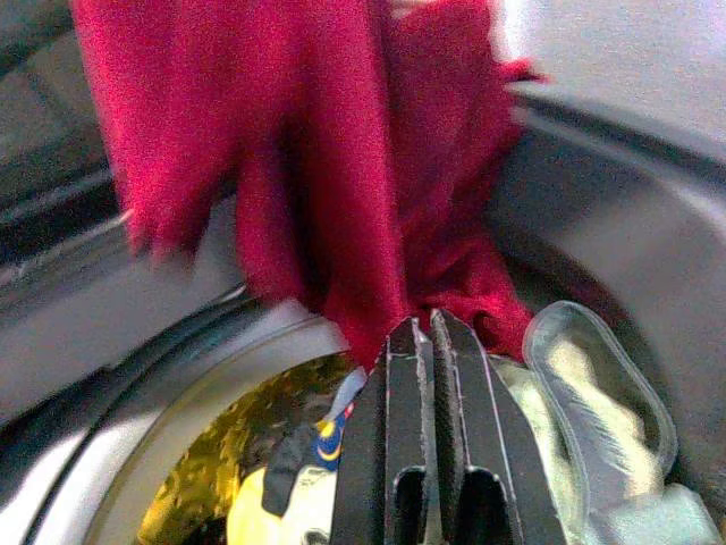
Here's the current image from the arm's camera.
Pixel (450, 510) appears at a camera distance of 2.7 inches.
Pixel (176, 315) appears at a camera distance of 11.6 inches.
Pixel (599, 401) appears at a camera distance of 7.1 inches.
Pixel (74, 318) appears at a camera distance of 10.1 inches.
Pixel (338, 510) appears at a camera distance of 2.6 inches.
